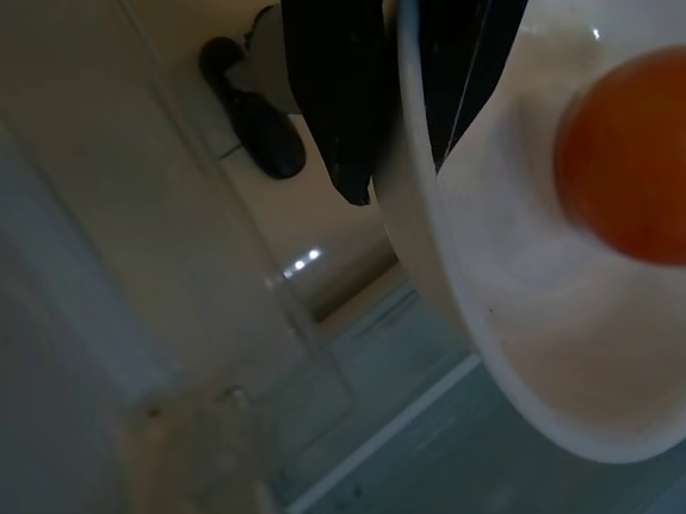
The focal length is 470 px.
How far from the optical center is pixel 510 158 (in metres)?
0.14

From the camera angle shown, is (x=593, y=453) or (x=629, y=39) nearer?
(x=593, y=453)

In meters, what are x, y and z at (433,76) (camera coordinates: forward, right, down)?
(0.070, 0.013, -0.027)

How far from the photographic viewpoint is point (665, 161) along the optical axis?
10.4 cm

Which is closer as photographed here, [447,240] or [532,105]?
[447,240]

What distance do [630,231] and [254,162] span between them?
0.60 metres

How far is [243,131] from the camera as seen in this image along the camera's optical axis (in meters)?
0.65

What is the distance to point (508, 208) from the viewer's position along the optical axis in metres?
0.14

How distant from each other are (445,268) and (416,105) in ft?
0.08

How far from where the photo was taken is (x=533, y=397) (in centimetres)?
7.8

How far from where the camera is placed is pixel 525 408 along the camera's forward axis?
3.01 inches

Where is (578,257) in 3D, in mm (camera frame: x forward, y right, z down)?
(144, 71, 0)

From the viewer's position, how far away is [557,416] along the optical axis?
8.2 centimetres

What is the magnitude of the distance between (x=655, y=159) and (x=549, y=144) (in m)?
0.04

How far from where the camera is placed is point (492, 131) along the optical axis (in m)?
0.14

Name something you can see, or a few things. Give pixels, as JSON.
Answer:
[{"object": "fruit", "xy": [636, 158]}]

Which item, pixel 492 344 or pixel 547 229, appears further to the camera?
pixel 547 229
